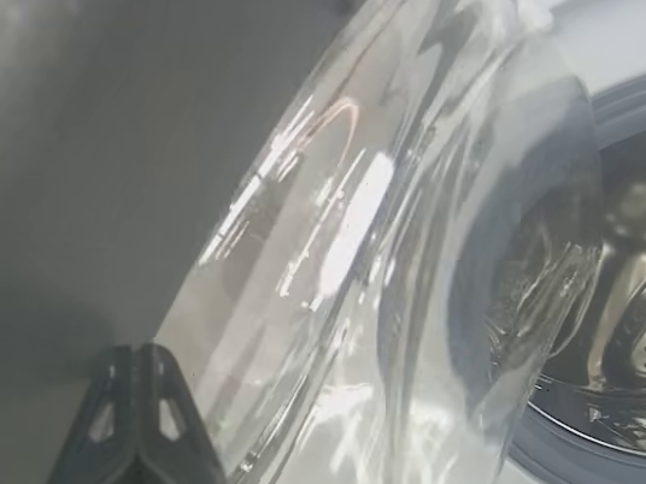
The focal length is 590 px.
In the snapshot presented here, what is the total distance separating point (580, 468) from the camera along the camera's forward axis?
0.512 meters

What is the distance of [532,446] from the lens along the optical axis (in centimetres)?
51.6

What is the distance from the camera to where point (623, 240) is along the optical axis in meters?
0.727

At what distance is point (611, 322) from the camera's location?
0.756m

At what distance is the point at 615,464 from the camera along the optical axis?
51.4 cm
